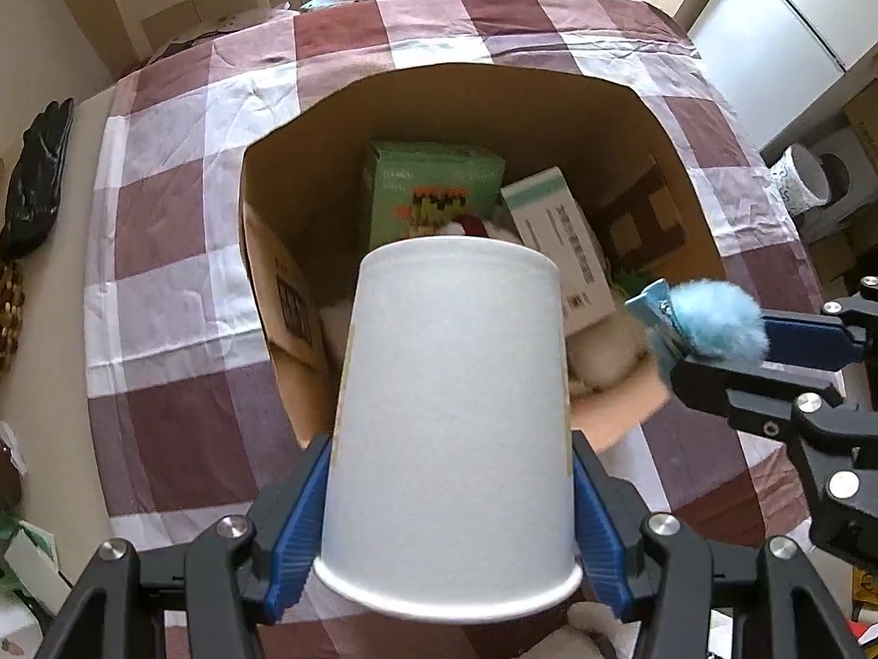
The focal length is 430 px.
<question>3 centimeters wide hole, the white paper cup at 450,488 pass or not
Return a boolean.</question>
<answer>false</answer>
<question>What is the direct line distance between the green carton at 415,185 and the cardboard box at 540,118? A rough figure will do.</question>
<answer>9 centimeters</answer>
